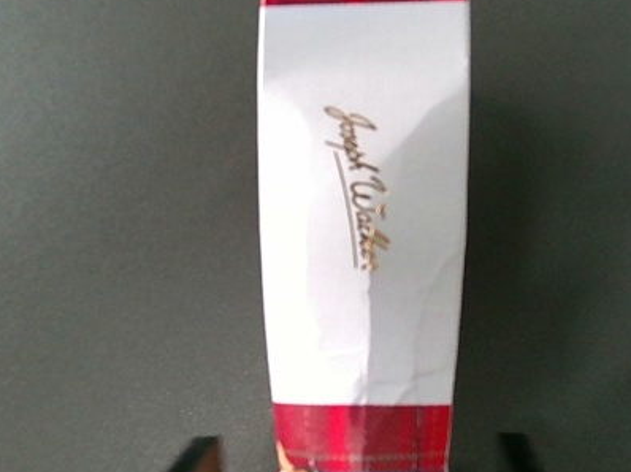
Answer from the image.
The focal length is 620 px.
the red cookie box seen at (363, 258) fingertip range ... 8.0 centimetres.
